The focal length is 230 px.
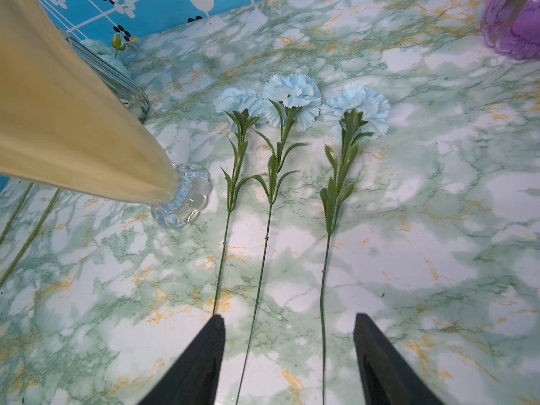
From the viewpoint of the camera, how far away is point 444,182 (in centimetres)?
21.3

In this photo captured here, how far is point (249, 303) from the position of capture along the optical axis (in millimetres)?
238

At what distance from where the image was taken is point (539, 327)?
0.155 metres

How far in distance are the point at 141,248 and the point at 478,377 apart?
1.196ft

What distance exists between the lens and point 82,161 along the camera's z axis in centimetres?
17.9

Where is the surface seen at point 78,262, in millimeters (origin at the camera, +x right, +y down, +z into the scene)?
(-275, 80, 346)

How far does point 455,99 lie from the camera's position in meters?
0.240

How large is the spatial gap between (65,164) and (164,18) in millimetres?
519

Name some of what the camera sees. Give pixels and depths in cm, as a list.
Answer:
- counter [473, 245]: 18.7 cm

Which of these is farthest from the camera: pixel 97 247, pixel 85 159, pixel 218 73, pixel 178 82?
pixel 178 82

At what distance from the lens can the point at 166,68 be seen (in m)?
0.473

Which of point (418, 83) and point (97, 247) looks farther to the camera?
point (97, 247)

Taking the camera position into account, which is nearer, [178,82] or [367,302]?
[367,302]

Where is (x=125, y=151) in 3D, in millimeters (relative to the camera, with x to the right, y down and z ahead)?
(-126, -42, 206)

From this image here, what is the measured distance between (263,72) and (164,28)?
13.90 inches

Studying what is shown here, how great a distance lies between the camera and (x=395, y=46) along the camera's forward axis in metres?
0.295

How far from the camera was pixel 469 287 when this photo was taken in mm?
178

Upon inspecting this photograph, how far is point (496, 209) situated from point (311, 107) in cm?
21.2
